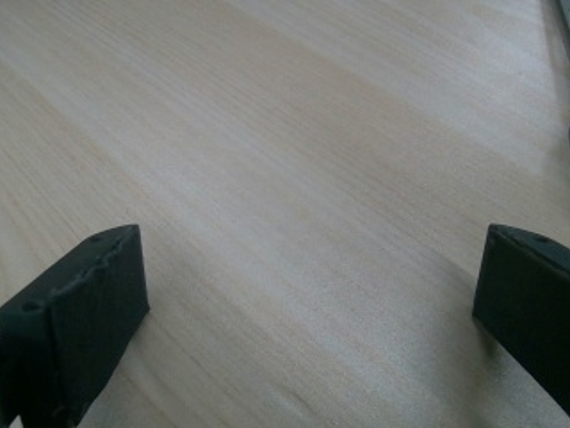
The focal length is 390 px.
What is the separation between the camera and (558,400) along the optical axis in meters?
0.067

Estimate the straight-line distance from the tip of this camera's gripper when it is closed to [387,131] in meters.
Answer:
0.047

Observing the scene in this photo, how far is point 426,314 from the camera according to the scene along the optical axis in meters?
0.101

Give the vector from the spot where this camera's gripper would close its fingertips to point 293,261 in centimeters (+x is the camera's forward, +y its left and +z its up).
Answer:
(-0.5, 0.3, -0.7)

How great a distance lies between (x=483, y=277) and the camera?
8.4 centimetres

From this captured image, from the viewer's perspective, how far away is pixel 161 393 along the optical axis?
91 millimetres

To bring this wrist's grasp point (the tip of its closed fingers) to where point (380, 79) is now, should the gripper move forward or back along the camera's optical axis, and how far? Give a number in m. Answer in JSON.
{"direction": "forward", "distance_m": 0.028}

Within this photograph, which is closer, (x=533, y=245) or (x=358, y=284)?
(x=533, y=245)

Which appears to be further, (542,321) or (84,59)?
(84,59)

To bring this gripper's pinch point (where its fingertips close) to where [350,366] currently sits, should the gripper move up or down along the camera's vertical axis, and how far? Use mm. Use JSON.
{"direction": "down", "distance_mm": 31}

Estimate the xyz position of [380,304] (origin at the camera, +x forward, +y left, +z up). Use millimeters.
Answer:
(102, -25, -24)

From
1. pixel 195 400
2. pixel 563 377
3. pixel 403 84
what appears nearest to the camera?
pixel 563 377

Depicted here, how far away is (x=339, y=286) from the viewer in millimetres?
104

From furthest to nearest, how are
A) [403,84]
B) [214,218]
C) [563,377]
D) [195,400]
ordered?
[403,84] → [214,218] → [195,400] → [563,377]

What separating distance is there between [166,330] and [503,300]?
7.7 centimetres

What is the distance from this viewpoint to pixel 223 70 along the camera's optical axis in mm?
141

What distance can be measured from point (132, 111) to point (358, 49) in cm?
8.7

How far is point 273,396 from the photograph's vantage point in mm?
91

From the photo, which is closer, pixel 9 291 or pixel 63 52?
pixel 9 291

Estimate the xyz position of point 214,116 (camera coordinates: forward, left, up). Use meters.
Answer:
(0.131, 0.024, 0.033)

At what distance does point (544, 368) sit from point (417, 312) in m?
0.034

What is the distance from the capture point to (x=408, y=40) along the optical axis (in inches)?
5.95

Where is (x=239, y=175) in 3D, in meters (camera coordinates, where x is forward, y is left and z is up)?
(0.120, 0.014, 0.012)

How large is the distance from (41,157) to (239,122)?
0.065 metres

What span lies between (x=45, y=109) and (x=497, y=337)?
5.92 inches

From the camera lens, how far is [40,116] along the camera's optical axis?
12.9 cm
